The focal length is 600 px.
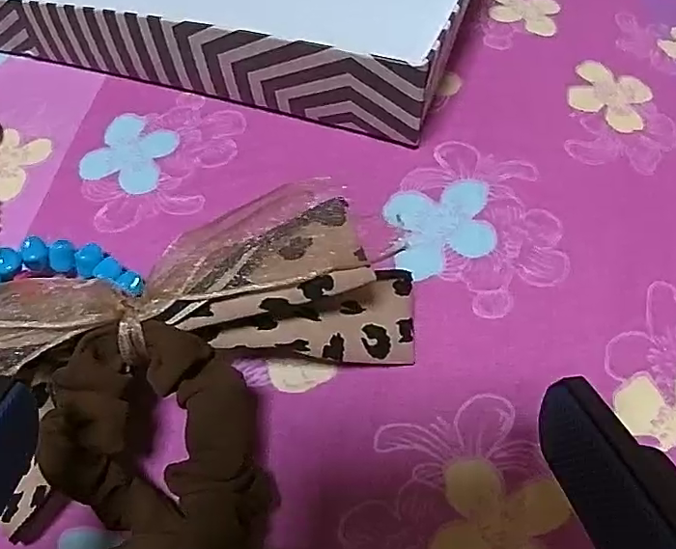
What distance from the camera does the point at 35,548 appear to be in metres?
0.14

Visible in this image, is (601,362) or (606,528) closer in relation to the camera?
(606,528)

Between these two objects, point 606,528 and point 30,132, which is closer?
point 606,528

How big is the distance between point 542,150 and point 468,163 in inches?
1.18

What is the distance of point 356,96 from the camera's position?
0.19m

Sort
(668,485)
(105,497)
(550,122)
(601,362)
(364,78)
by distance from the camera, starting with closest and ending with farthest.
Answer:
(668,485), (105,497), (601,362), (364,78), (550,122)

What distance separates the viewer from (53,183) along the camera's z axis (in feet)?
0.67

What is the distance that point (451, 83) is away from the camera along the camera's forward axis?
225mm

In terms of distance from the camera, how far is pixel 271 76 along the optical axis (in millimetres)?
200

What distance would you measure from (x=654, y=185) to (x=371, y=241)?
10.9cm

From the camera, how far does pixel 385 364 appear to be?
0.537ft

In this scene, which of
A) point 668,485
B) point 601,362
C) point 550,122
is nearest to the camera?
point 668,485

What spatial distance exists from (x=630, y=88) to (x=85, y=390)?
0.23m

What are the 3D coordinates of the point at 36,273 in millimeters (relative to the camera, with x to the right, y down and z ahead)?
(-96, 1, 173)

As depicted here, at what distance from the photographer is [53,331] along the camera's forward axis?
0.430 feet

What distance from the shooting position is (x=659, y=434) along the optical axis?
0.15 metres

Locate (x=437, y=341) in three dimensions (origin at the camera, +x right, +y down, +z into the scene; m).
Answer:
(0.028, 0.019, 0.167)

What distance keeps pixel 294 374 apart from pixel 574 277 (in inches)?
3.57

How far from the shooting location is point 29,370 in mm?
132

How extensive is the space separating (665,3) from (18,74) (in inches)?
13.16

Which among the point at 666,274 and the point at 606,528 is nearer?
the point at 606,528

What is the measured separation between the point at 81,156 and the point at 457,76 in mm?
152

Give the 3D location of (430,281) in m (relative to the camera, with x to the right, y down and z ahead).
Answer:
(0.028, 0.002, 0.178)
